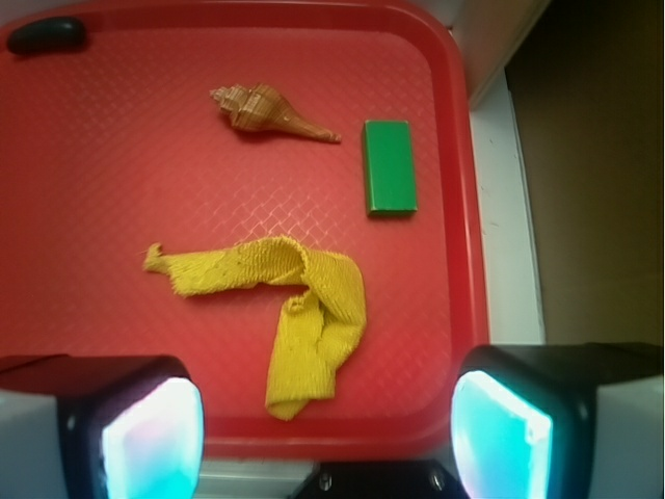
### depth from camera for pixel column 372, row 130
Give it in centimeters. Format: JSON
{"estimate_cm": 21.9}

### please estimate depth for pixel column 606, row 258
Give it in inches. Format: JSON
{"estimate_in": 6.7}

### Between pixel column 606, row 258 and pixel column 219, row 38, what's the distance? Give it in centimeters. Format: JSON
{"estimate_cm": 28.8}

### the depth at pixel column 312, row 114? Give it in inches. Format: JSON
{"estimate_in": 9.2}

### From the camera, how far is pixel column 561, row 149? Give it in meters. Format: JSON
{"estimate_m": 0.201}

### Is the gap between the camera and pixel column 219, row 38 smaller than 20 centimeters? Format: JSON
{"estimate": false}

